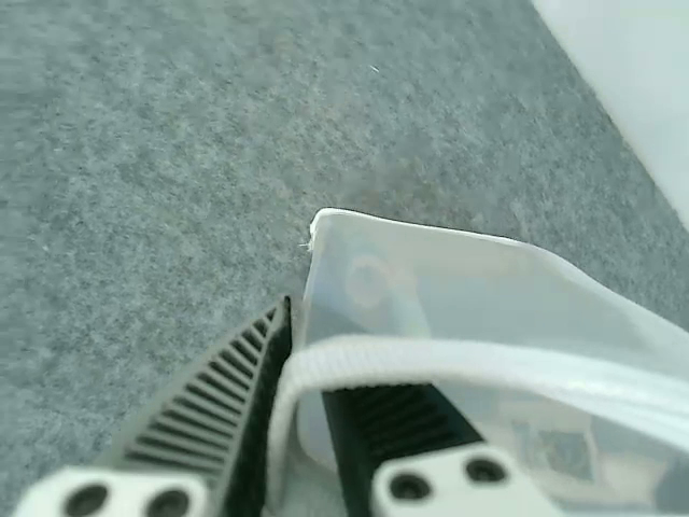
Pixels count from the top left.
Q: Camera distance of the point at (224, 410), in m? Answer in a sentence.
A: From where the picture was taken, the point at (224, 410) is about 0.093 meters away.
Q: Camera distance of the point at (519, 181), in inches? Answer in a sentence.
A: The point at (519, 181) is at a depth of 12.8 inches.
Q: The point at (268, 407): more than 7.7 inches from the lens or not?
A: no
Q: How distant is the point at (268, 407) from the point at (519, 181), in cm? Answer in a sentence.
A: A straight line from the point at (519, 181) to the point at (268, 407) would be 27.3 centimeters long.
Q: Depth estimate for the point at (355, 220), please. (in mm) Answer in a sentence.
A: From the lens, the point at (355, 220) is about 280 millimeters away.
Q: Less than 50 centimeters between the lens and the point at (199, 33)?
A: yes
